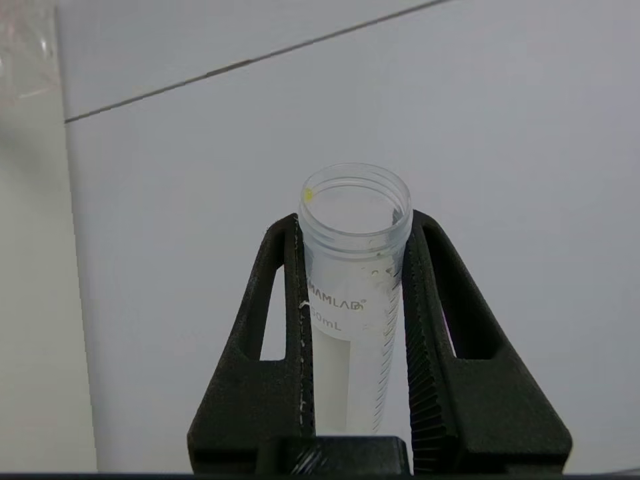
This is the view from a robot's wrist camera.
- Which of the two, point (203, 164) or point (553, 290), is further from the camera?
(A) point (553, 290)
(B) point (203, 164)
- (B) point (203, 164)
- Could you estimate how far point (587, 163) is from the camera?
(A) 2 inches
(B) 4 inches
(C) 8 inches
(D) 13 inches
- (D) 13 inches
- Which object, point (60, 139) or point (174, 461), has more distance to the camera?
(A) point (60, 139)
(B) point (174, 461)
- (A) point (60, 139)
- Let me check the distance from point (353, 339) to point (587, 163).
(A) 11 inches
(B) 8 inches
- (A) 11 inches
